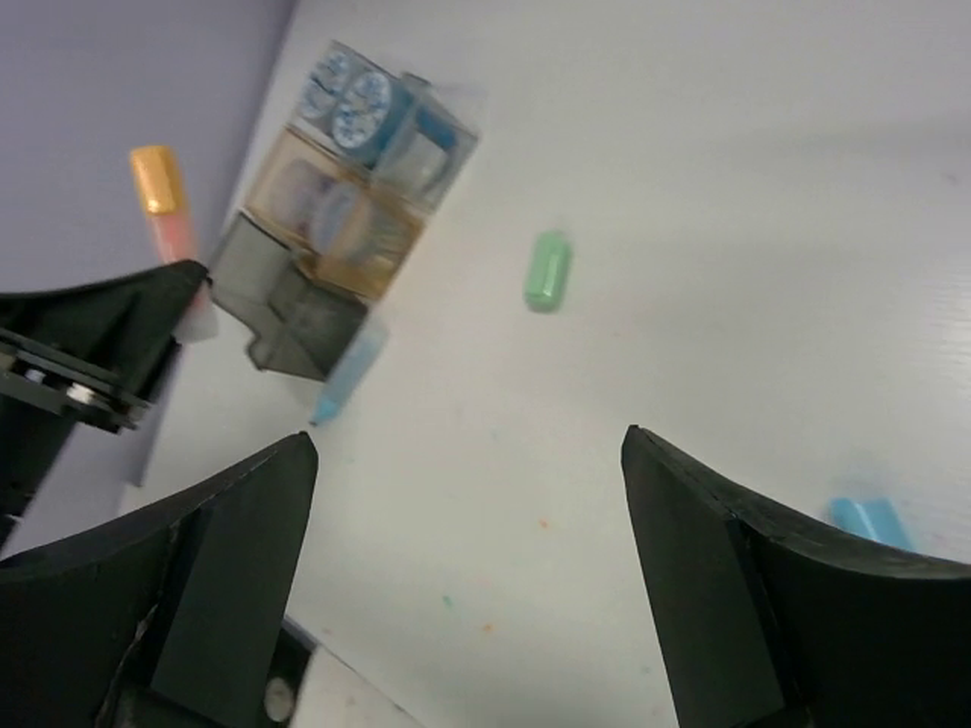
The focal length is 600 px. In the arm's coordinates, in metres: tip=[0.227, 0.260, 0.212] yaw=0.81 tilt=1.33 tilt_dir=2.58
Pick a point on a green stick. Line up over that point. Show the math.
Green stick: pixel (546, 273)
Going straight down, the gripper lands at: (721, 521)
Gap right in the picture ≈ -0.073 m
Gap up in the picture ≈ 0.151 m
Picture right, in the arm's axes = (cos(yaw), sin(yaw)) = (cos(0.81), sin(0.81)) = (0.689, 0.724)
Picture up, in the arm's axes = (-sin(yaw), cos(yaw)) = (-0.724, 0.689)
Move = gap right * picture right + gap up * picture up = -0.073 * (0.689, 0.724) + 0.151 * (-0.724, 0.689) = (-0.160, 0.051) m
Goal = tip + move = (0.227, 0.260) + (-0.160, 0.051) = (0.067, 0.311) m
Distance to move = sqrt((-0.160)^2 + 0.051^2) = 0.168 m
Lined up already (within 0.02 m)? 0.168 >= 0.02, so no
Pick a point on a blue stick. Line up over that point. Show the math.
Blue stick: pixel (870, 519)
Going straight down, the gripper lands at: (721, 521)
Gap right in the picture ≈ 0.063 m
Gap up in the picture ≈ -0.006 m
Picture right, in the arm's axes = (cos(yaw), sin(yaw)) = (cos(0.81), sin(0.81)) = (0.689, 0.724)
Picture up, in the arm's axes = (-sin(yaw), cos(yaw)) = (-0.724, 0.689)
Move = gap right * picture right + gap up * picture up = 0.063 * (0.689, 0.724) + (-0.006) * (-0.724, 0.689) = (0.048, 0.041) m
Goal = tip + move = (0.227, 0.260) + (0.048, 0.041) = (0.275, 0.301) m
Distance to move = sqrt(0.048^2 + 0.041^2) = 0.063 m
Lined up already (within 0.02 m)? 0.063 >= 0.02, so no
